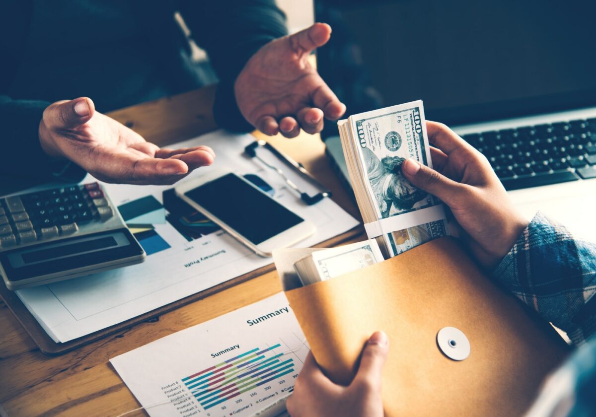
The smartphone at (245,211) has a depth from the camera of 62.4 cm.
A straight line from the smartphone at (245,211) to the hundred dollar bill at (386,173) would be 14.8 cm long.
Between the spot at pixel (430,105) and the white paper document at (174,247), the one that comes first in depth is the white paper document at (174,247).
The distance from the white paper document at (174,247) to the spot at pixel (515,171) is 33.4 cm.
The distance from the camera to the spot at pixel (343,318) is 46.3 cm.
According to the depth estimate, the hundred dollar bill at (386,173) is 54.1 cm from the camera.
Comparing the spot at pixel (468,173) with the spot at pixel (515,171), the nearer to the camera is the spot at pixel (468,173).
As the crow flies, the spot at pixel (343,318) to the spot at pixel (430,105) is 32.9 cm.
